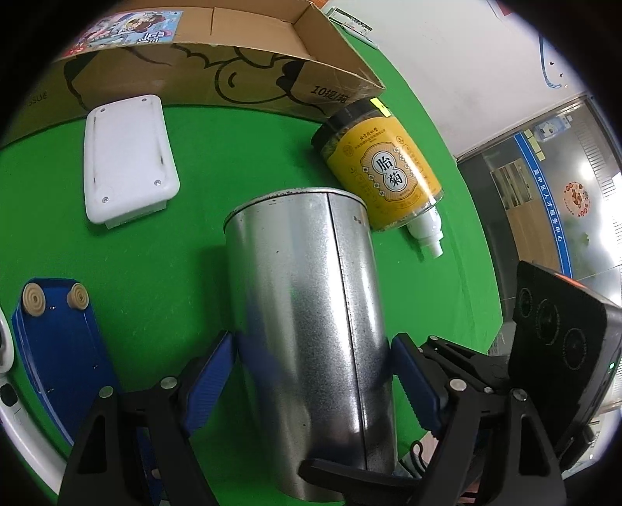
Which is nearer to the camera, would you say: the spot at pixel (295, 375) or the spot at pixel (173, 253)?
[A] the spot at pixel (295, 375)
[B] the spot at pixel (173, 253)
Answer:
[A] the spot at pixel (295, 375)
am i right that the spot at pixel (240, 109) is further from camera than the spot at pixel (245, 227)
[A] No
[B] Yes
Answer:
[B] Yes
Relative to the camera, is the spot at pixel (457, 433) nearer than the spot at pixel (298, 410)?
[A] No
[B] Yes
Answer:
[B] Yes
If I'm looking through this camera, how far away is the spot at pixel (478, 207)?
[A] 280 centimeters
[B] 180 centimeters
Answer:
[B] 180 centimeters
